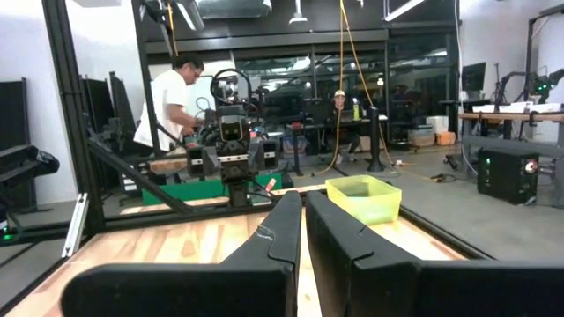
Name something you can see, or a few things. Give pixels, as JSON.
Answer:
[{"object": "white shirt", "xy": [167, 97]}]

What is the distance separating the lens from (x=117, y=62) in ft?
11.31

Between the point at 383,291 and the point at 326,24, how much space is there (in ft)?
15.47

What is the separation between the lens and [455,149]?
4.30 metres

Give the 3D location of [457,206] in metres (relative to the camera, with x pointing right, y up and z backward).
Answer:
(1.713, -0.484, -2.754)

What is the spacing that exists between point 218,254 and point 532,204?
3253mm

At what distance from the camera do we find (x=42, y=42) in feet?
9.95

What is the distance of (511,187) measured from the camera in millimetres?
2644

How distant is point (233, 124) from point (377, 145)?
375.8 centimetres

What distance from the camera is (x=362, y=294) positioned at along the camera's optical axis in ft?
0.18

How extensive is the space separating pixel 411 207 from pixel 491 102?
1.72 metres

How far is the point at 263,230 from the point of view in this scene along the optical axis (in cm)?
7.3

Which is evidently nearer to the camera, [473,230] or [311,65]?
[473,230]

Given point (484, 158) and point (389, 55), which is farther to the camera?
point (389, 55)

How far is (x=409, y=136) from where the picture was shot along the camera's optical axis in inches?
180.22

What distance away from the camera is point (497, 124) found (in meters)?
3.21

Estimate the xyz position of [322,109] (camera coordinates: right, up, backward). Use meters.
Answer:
(0.629, 0.705, -4.306)

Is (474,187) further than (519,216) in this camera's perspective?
Yes
